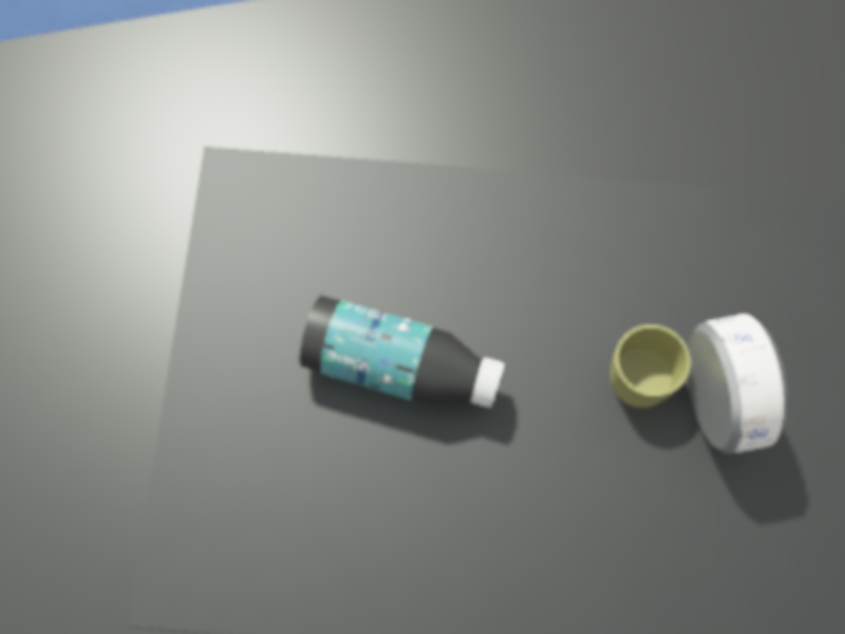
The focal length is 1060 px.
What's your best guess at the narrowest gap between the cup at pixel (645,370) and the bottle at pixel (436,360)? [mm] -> 72 millimeters
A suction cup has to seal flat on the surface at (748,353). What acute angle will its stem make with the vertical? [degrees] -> 10°
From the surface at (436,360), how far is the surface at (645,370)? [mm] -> 150 millimeters
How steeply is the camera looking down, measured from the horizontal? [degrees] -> 69°
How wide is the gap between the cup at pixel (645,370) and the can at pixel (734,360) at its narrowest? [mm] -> 5 millimeters
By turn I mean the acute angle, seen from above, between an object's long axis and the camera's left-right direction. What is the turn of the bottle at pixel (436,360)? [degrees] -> 17°
